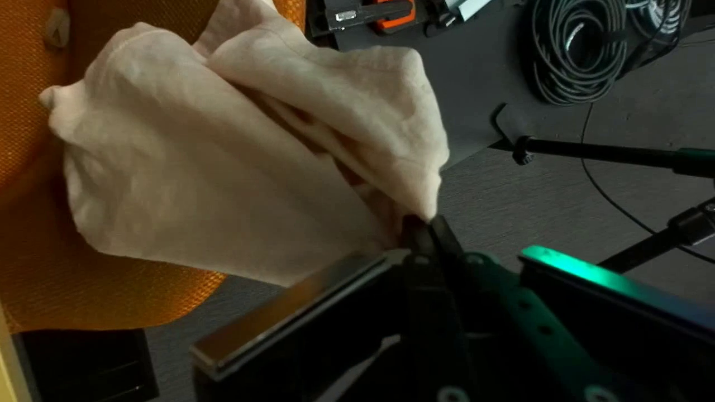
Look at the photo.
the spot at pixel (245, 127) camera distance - 6.8 in
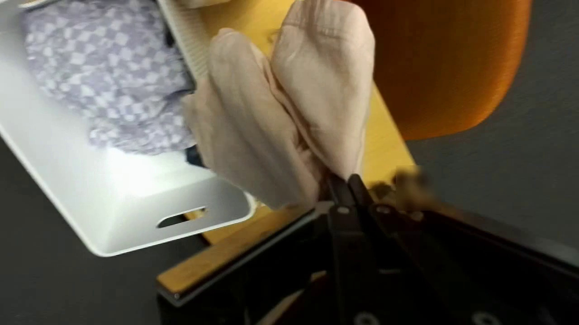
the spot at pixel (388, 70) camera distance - 28.8 in
